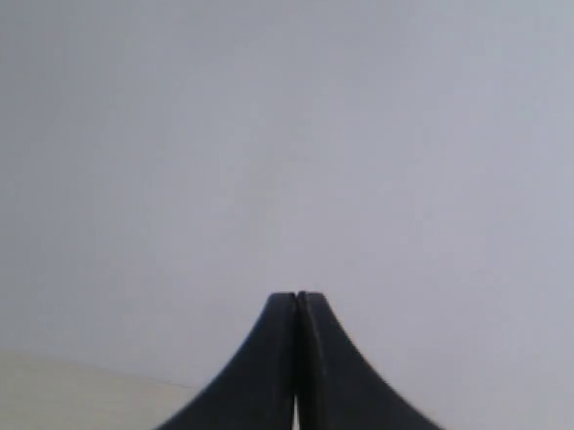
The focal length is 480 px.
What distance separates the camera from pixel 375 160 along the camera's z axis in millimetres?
657

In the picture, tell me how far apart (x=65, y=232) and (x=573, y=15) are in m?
0.72

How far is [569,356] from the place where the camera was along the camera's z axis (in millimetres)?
780

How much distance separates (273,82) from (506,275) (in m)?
0.45

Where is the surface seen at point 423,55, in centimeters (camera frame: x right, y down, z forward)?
(18.0, -21.1, 63.0)

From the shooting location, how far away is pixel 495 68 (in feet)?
2.11

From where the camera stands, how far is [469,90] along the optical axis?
25.59 inches

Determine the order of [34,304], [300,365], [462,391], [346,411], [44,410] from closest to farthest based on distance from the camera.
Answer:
1. [346,411]
2. [300,365]
3. [44,410]
4. [34,304]
5. [462,391]

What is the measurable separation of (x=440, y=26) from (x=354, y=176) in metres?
0.22

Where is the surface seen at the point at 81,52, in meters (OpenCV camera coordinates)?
(-0.243, -0.194, 0.577)

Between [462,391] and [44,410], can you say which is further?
[462,391]

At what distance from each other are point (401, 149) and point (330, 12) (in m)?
0.20

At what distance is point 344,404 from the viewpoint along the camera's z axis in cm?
7.2

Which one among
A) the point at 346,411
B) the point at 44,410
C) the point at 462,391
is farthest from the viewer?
the point at 462,391

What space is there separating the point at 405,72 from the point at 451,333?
1.291 ft

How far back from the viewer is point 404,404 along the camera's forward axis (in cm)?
7.1

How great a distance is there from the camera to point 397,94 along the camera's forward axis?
25.17 inches

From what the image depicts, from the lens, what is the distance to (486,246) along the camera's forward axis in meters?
0.71

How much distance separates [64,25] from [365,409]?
61.9cm

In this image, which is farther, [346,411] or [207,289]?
[207,289]

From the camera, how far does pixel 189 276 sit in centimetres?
65.3

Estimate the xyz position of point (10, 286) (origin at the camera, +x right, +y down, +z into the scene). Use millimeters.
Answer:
(-346, 89, 621)

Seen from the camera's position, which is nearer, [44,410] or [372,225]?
[44,410]
